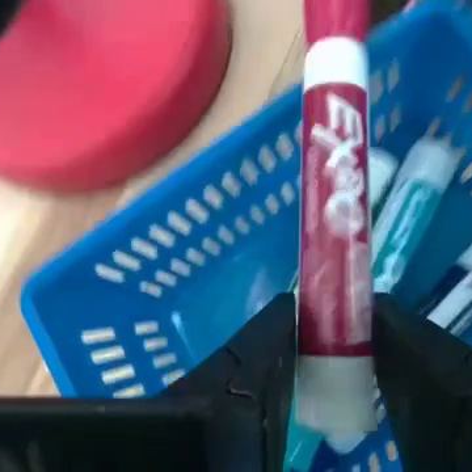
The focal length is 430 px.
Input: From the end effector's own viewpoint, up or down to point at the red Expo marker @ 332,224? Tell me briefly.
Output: In the picture, up.
